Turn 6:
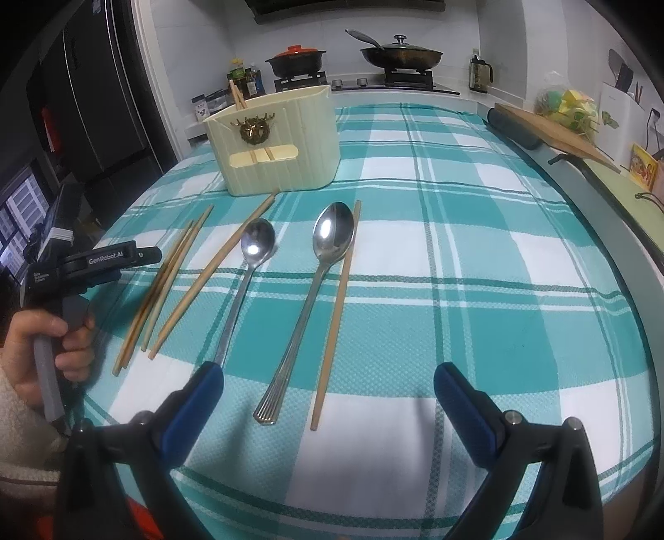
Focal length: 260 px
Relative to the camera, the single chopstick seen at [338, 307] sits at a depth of 19.2 cm.
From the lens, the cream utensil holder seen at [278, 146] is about 27.2 cm away.
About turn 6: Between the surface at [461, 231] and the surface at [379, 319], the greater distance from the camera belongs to the surface at [461, 231].
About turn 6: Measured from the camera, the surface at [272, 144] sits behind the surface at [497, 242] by 5.6 cm.
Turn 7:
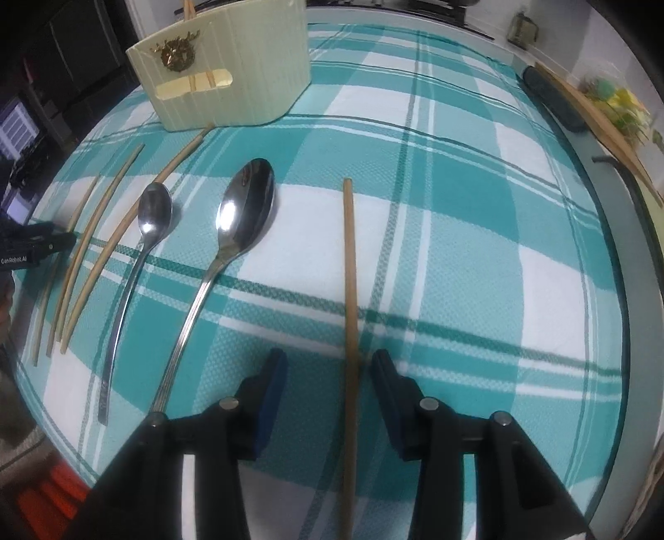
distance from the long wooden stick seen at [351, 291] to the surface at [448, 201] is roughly 9.9 cm
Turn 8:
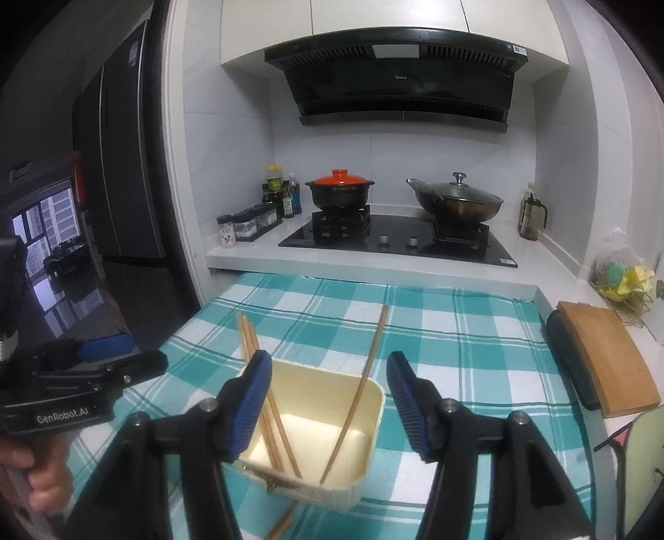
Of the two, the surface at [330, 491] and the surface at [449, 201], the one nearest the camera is the surface at [330, 491].
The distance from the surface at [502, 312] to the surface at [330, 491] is 56.3 cm.
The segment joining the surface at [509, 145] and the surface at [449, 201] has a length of 58.0 cm.
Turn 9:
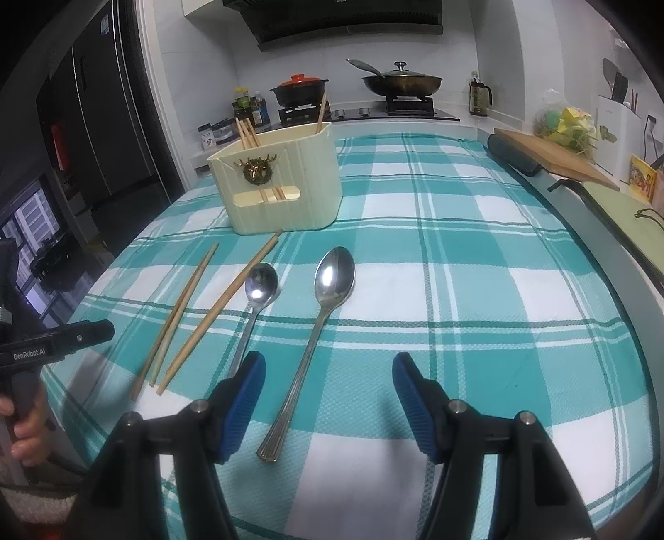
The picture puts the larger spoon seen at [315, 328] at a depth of 21.6 cm.
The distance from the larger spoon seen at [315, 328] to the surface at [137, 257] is 41.3 cm.
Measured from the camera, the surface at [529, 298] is 19.5 cm away.
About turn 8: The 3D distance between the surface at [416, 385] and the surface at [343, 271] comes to 58.4 cm.
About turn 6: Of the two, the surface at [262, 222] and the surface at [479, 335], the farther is the surface at [262, 222].
